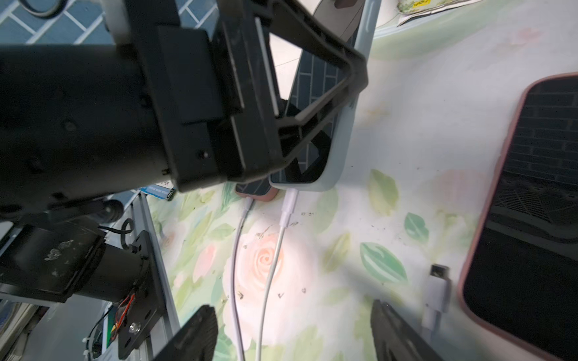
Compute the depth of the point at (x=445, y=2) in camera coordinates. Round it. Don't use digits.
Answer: Ten inches.
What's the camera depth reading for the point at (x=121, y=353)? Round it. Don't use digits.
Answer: Ten inches.
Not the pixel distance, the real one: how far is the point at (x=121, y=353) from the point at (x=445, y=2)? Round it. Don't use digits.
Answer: Twenty inches.
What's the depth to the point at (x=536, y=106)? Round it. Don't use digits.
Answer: Five inches.
